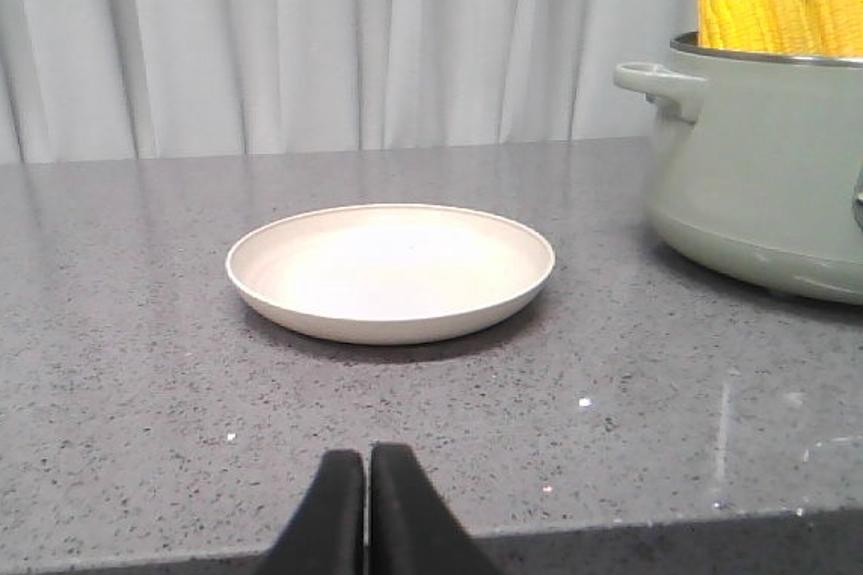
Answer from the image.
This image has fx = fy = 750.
The pot is positioned to the gripper's right.
Looking down the gripper's axis, the fingertips are behind the cream plate by 0.358 metres.
The forward distance from the fingertips along the tool axis to the pot is 0.298 metres.
